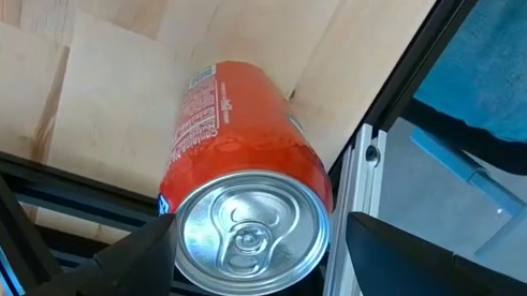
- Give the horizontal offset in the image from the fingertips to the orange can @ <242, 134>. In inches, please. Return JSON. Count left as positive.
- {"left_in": 0.3}
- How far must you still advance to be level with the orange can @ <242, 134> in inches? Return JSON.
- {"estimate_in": 0.6}
